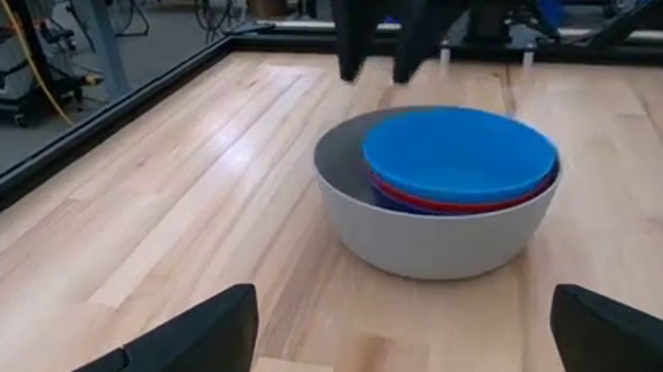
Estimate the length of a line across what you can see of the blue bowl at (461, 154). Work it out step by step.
Physical size ~ 11.5 cm
Edge pixels: (363, 150), (554, 159)
Apparent size = sqrt((554 - 363)**2 + (159 - 150)**2) = 191 px
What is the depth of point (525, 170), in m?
0.318
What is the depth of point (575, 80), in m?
0.621
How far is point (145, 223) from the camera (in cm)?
37.4
